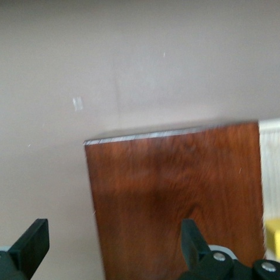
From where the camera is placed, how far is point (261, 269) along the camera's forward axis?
3.87 inches

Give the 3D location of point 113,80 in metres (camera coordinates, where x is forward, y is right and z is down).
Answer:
(0.528, -0.063, -0.140)

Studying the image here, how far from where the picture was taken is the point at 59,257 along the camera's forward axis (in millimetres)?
579

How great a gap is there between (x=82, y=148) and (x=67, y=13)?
317 millimetres

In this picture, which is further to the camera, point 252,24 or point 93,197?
point 252,24

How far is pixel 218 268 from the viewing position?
0.099 metres

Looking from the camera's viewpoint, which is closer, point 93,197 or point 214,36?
point 93,197

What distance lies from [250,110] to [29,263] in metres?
0.535

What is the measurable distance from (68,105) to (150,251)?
14.51 inches

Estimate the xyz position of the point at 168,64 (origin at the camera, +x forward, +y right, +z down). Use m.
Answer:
(0.522, 0.064, -0.173)

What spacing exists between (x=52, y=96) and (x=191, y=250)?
1.644ft

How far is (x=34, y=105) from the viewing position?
1.762ft

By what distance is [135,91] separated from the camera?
1.739 feet

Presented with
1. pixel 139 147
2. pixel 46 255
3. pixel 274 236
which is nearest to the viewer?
pixel 139 147

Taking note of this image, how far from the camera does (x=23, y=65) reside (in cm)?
52.7

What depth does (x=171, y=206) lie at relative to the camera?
34.3 cm

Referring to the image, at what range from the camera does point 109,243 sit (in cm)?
35.2

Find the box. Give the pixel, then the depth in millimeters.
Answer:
(173, 192), 341 millimeters
